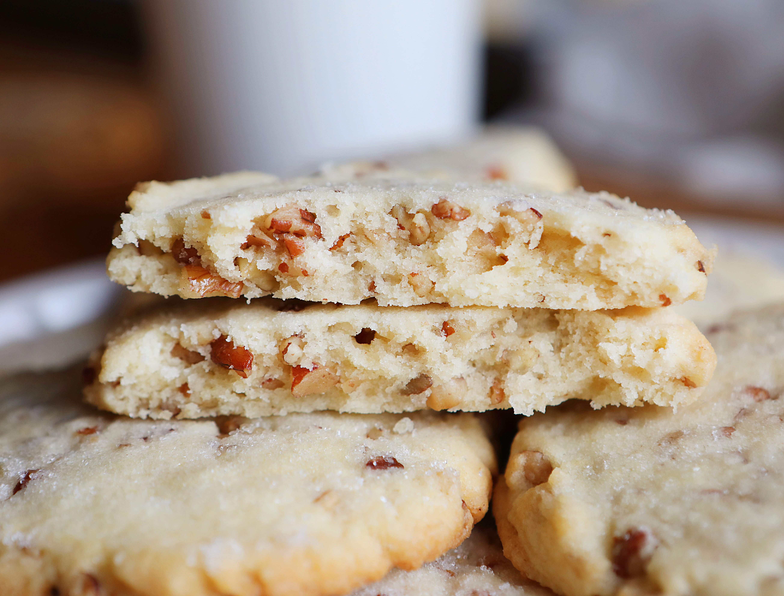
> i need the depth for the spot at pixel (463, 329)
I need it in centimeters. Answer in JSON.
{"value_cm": 10.4}
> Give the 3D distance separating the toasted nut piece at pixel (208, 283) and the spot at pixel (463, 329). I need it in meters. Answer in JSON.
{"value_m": 0.027}
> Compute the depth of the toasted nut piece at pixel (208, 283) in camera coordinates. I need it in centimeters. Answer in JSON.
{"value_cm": 10.3}
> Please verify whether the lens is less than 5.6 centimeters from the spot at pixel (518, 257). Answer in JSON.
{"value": false}
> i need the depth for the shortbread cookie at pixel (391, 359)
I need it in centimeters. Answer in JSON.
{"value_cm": 10.5}
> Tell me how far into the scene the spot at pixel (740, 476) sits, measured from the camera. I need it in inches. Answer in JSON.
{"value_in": 3.7}
